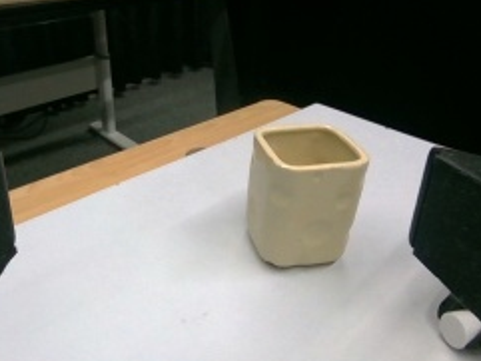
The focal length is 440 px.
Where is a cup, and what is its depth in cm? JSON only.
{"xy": [318, 206], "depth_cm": 35.6}
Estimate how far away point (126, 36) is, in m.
2.50
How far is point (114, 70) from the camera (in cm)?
253.3
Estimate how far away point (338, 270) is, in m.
0.40
